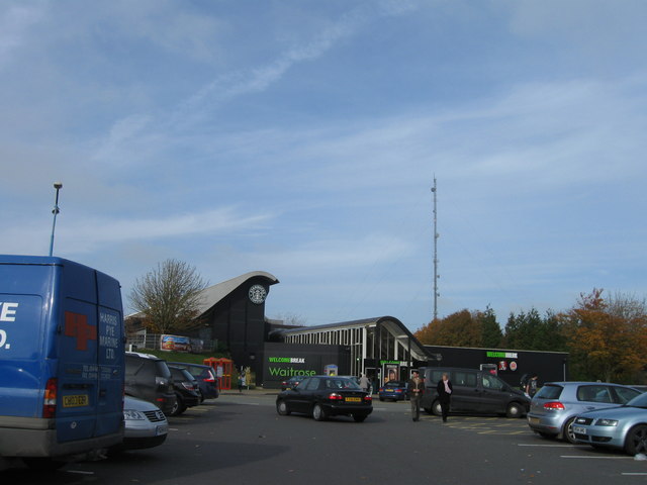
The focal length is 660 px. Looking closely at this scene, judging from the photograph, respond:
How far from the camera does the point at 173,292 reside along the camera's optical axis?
65562mm

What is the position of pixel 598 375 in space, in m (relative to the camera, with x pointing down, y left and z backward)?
(11.94, -24.73, -59.09)

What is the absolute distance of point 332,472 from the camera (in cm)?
1002

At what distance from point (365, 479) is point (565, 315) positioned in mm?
55241

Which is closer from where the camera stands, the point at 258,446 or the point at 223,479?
the point at 223,479

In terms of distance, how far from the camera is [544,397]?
1611cm

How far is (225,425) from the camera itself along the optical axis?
18.0 metres

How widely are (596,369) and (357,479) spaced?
181ft

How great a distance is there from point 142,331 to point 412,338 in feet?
87.5

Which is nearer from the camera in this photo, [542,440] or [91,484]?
[91,484]

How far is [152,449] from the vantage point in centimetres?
1223

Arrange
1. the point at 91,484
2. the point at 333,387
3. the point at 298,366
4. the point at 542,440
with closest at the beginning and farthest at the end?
1. the point at 91,484
2. the point at 542,440
3. the point at 333,387
4. the point at 298,366

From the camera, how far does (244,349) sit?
6956cm

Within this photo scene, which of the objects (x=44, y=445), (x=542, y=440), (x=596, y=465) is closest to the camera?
(x=44, y=445)

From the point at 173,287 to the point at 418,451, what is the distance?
180ft

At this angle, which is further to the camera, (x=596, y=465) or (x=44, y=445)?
(x=596, y=465)

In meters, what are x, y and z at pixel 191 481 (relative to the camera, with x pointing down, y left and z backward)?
(3.22, 1.78, -8.86)

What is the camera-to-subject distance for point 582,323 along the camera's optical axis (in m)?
57.7

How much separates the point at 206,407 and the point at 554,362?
42.7m

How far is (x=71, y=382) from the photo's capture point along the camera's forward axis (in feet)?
25.3

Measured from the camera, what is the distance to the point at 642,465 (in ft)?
38.1

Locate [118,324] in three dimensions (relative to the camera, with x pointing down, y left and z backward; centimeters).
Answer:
(115, 285, -916)

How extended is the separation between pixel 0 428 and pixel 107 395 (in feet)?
5.24
